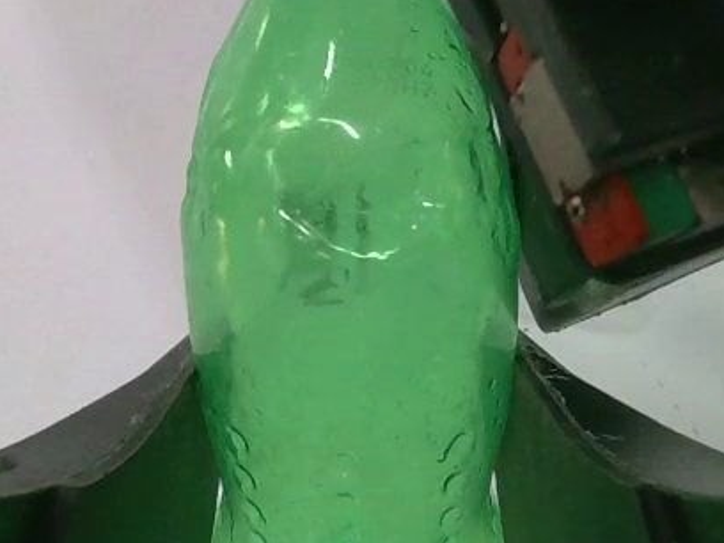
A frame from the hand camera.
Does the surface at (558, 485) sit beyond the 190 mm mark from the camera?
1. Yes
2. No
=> 2
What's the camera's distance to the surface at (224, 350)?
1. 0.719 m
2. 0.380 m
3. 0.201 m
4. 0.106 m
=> 4
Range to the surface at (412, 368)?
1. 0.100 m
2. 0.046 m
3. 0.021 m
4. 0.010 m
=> 1
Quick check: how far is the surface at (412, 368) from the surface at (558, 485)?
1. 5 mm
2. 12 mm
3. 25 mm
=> 3
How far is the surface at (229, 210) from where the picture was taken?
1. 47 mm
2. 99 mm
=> 2
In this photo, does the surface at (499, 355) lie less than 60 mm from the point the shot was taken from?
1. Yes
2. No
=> 2
